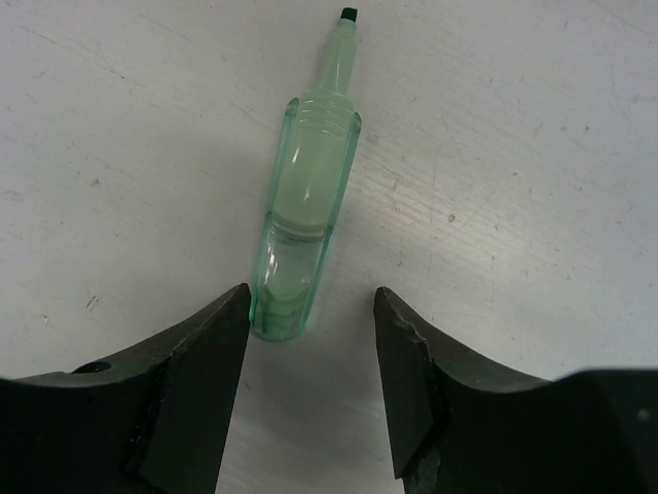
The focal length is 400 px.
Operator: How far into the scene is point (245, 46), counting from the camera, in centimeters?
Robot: About 14.3 cm from the camera.
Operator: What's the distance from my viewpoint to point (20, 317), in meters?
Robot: It's about 0.150 m away.
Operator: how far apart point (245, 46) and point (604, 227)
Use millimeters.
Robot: I'd say 147 mm.
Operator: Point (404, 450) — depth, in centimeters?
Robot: The depth is 9.5 cm.
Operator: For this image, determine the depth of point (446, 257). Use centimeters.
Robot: Roughly 14.9 cm.
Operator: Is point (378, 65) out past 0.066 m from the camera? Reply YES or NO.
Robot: YES.
